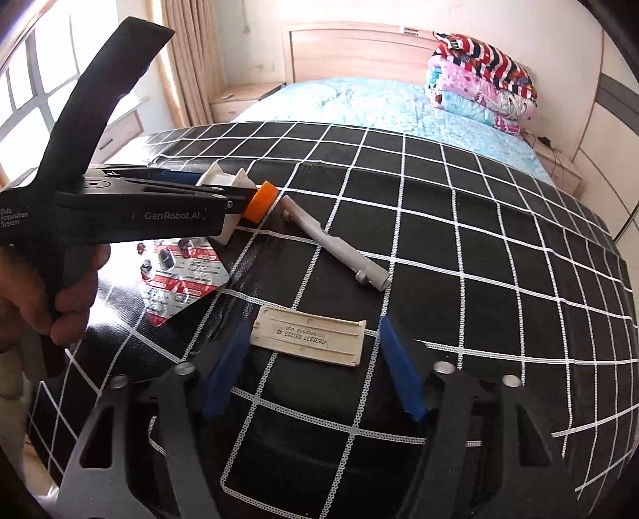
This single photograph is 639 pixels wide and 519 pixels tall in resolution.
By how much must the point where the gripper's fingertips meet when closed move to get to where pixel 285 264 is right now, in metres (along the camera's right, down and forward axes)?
(-0.021, -0.035, 0.024)

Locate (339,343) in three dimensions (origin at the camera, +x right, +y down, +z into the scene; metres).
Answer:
(0.011, 0.041, 0.118)

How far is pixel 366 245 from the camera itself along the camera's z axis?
16.0 cm

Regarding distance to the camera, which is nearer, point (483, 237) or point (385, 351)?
point (385, 351)

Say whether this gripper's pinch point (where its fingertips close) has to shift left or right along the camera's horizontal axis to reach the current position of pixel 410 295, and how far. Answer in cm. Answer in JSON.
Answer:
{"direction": "right", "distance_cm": 5.2}

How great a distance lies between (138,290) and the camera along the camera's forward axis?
0.142 meters

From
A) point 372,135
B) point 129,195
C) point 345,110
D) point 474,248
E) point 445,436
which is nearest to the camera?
point 445,436

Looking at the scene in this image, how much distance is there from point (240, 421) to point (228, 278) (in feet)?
0.282

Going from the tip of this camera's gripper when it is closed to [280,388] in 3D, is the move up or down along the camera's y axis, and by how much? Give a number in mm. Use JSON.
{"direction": "down", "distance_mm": 24}

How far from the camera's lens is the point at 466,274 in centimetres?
14.1

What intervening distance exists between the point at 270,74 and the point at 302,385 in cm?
210.9

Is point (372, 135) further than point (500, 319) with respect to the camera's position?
Yes

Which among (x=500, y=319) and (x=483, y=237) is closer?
(x=500, y=319)

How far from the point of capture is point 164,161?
0.266 metres

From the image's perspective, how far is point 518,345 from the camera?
10.7 cm

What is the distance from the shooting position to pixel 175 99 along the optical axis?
1.140 metres

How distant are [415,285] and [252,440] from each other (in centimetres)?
12.4

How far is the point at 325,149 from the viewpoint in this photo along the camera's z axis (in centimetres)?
24.6

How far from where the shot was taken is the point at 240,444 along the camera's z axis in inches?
3.44

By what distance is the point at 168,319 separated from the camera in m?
0.128

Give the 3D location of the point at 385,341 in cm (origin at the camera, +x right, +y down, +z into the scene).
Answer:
(3.0, 3.6, 10.5)

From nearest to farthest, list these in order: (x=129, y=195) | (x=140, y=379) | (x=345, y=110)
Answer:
1. (x=129, y=195)
2. (x=140, y=379)
3. (x=345, y=110)

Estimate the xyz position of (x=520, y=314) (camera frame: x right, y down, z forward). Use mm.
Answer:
(134, 35, 119)

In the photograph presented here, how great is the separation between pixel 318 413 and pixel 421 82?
6.118ft

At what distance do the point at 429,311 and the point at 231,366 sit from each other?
0.107 metres

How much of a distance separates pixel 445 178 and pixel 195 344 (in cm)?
25.1

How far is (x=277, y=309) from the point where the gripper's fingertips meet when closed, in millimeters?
25
